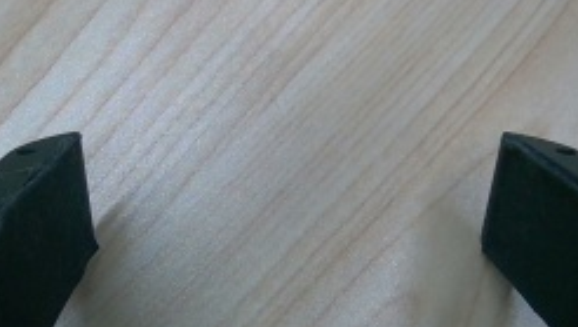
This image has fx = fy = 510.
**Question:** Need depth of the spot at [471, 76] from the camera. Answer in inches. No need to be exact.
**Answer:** roughly 5 inches

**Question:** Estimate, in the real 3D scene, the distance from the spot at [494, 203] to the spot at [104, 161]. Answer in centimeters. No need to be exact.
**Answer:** roughly 8 centimeters

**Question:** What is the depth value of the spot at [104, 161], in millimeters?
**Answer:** roughly 106 millimeters

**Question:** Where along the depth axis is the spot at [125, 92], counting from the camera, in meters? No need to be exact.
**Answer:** roughly 0.11 meters

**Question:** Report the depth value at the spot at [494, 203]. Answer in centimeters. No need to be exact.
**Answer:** roughly 9 centimeters

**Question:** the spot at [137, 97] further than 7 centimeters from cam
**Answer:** yes

